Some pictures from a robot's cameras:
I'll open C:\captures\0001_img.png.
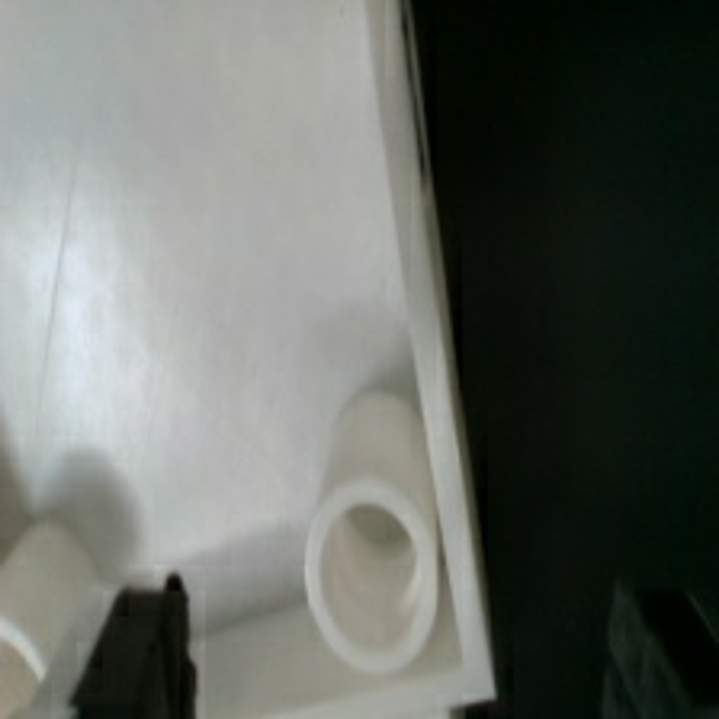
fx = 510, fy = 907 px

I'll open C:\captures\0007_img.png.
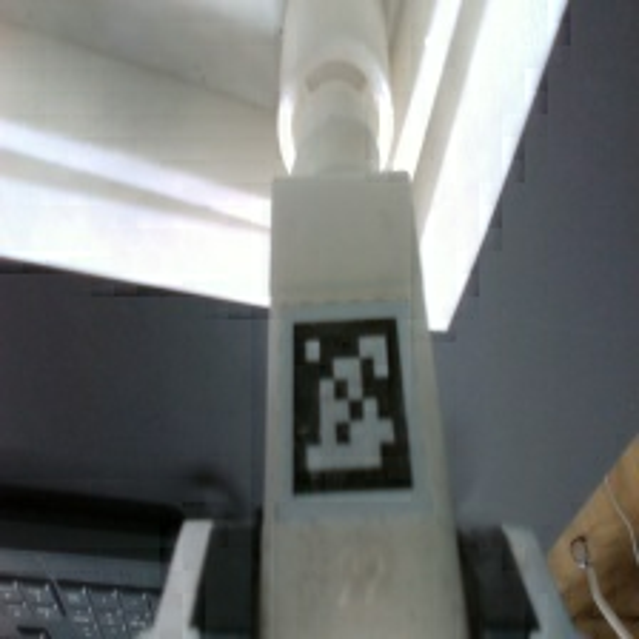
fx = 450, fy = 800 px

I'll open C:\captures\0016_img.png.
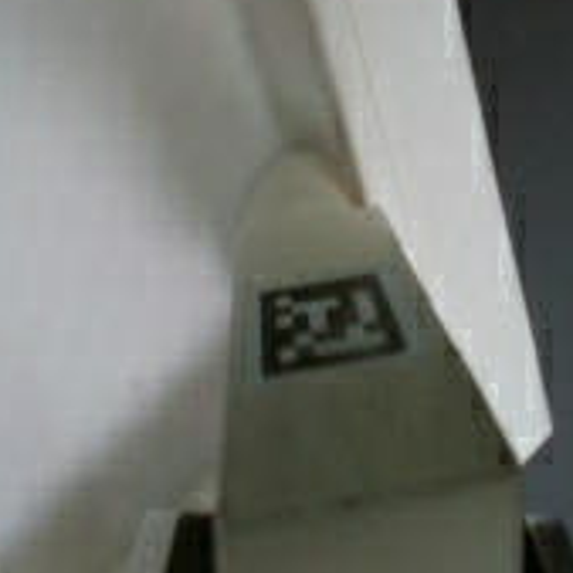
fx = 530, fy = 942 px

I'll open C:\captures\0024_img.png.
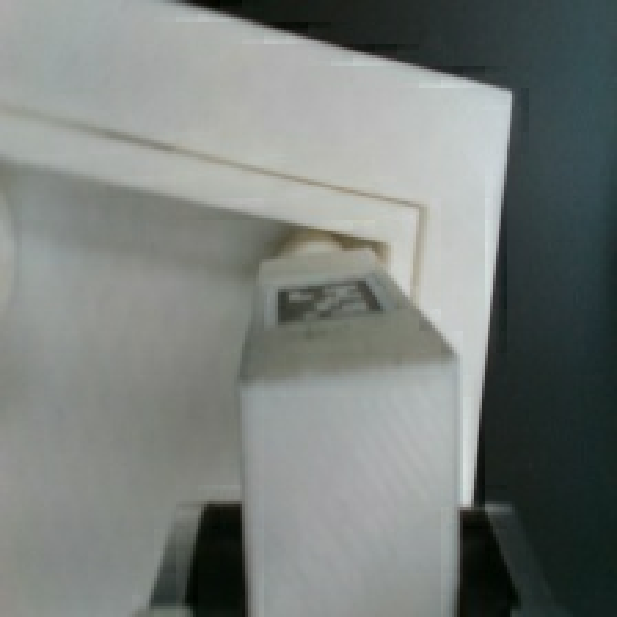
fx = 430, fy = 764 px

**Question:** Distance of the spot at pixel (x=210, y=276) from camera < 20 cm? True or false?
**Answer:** True.

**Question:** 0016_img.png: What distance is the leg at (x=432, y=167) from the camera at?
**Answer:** About 11.8 cm.

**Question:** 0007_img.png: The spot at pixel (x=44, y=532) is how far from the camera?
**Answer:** About 27.2 cm.

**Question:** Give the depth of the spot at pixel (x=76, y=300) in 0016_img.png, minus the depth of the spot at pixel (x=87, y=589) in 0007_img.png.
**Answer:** -14.6 cm.

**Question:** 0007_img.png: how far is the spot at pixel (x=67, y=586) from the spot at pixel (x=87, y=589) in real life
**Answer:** About 1.2 cm.

